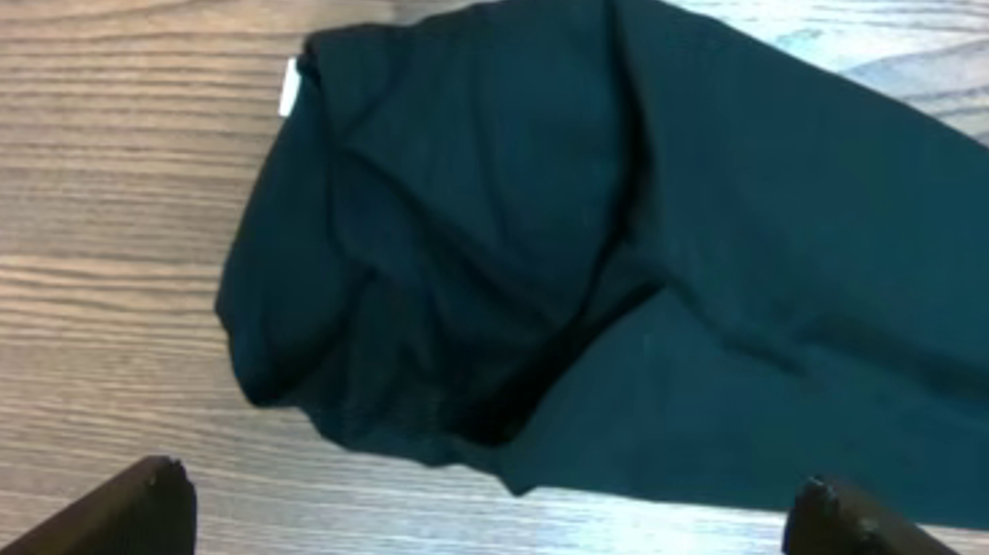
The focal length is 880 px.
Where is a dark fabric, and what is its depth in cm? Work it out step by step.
Pixel: (634, 270)
Endpoints: (780, 506), (818, 71)
Size in the image = √((818 − 780)² + (506 − 71)²) = 437 px
True size ≈ 18.9 cm
Distance from the camera = focal length × true size ÷ size in the image = 880 × 18.9 ÷ 437 = 38.1 cm
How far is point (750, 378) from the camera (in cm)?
37.6
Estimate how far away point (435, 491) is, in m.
0.399
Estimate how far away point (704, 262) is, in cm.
36.7
